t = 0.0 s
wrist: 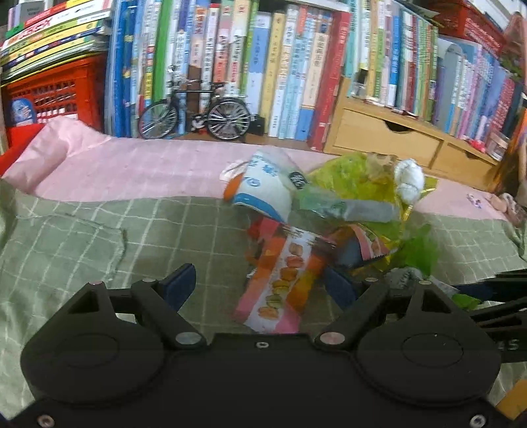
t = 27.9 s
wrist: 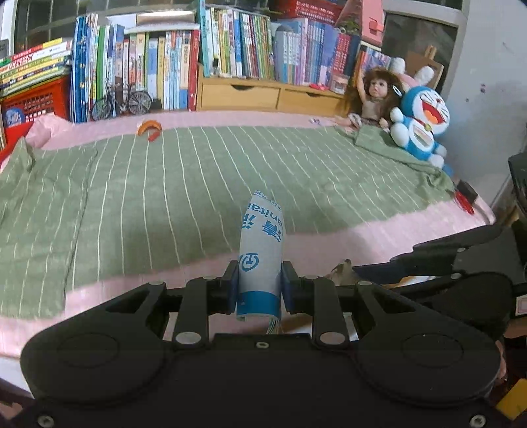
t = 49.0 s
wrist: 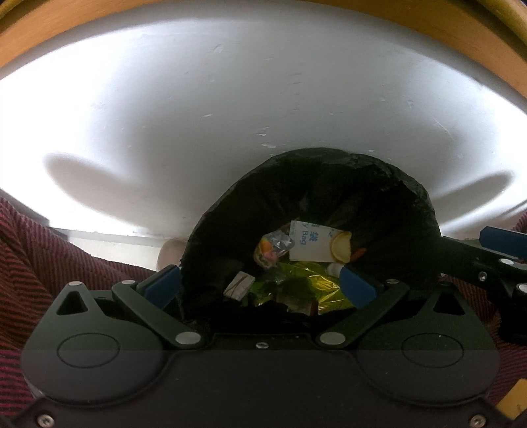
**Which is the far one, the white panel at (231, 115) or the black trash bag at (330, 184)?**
The black trash bag

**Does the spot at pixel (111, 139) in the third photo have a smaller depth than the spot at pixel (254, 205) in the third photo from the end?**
Nope

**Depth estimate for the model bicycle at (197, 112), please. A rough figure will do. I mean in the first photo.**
35 cm

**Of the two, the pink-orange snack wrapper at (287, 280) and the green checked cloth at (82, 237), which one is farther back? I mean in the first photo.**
The green checked cloth

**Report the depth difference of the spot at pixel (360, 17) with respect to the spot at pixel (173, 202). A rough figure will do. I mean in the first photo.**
6 cm

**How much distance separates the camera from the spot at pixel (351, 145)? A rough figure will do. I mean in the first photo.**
38 cm

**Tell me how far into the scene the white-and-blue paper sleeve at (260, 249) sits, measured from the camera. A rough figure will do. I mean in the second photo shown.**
13 cm

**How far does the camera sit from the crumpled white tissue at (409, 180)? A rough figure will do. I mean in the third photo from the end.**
22 cm

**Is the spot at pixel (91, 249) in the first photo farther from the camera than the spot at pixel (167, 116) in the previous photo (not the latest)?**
Nope

